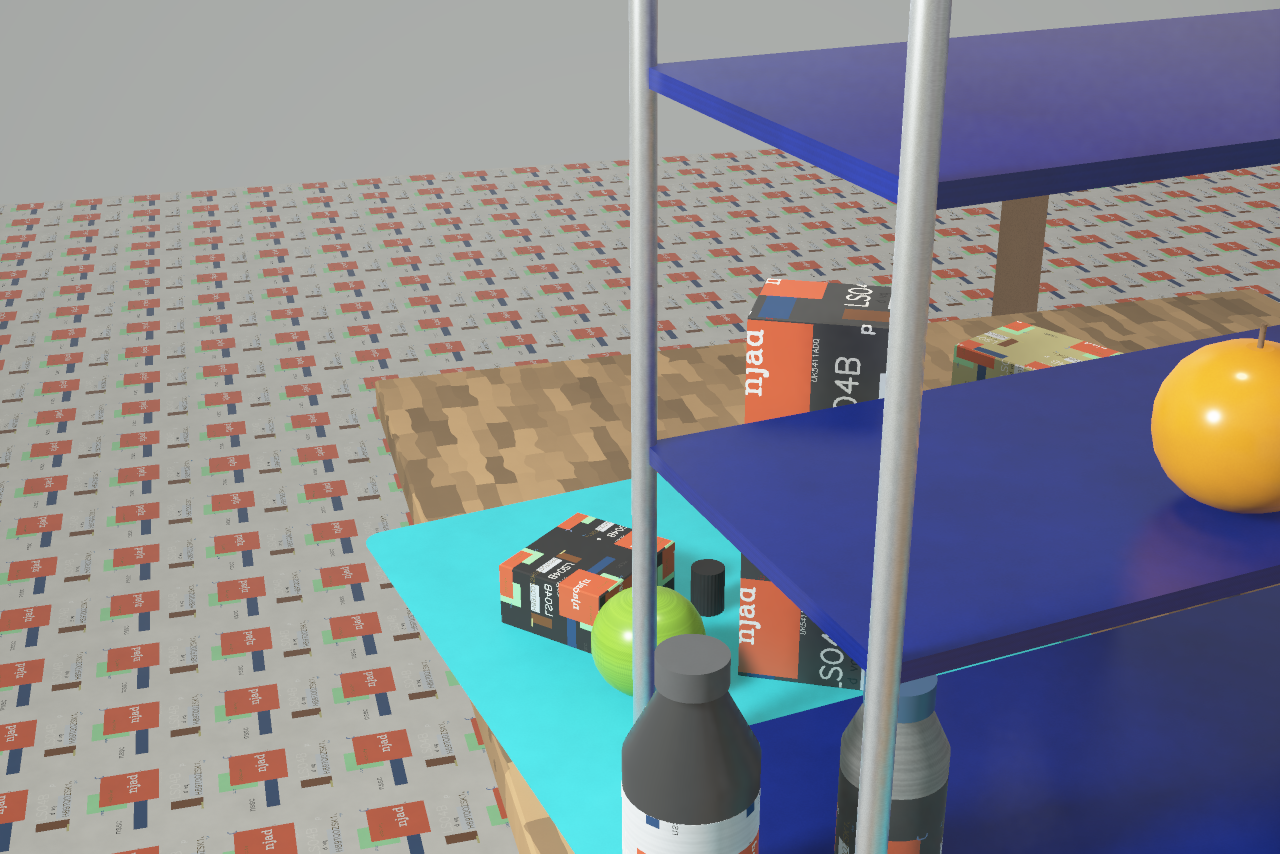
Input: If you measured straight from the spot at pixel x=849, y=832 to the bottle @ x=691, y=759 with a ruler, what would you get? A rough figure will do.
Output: About 10 cm apart.
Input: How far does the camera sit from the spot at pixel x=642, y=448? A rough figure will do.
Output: It's 71 cm away.
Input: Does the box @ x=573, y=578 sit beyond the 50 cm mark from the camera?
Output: Yes.
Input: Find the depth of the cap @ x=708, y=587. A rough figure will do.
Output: Somewhere near 92 cm.
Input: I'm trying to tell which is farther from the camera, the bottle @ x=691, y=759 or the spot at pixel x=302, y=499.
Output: The spot at pixel x=302, y=499, it's more distant.
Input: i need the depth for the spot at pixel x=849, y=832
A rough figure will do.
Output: Approximately 67 cm.
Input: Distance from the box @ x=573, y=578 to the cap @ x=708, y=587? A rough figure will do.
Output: 8 cm or so.
